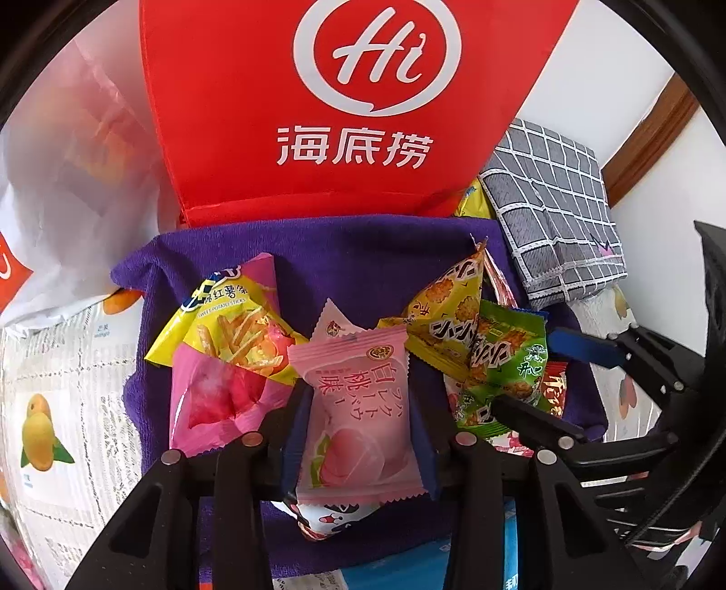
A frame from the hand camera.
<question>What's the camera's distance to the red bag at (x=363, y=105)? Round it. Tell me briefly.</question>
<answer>Looking through the camera, the red bag at (x=363, y=105) is about 12 centimeters away.</answer>
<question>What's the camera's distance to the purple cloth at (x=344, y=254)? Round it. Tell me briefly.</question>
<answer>Looking through the camera, the purple cloth at (x=344, y=254) is about 20 centimeters away.</answer>
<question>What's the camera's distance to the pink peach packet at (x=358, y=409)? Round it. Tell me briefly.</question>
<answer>Looking through the camera, the pink peach packet at (x=358, y=409) is about 10 centimeters away.</answer>
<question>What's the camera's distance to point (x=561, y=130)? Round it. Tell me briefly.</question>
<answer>Looking through the camera, point (x=561, y=130) is about 26 centimeters away.</answer>
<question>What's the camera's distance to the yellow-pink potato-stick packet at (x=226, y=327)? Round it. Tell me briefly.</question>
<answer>Looking through the camera, the yellow-pink potato-stick packet at (x=226, y=327) is about 12 centimeters away.</answer>
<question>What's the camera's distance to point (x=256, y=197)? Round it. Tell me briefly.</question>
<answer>Looking through the camera, point (x=256, y=197) is about 16 centimeters away.</answer>
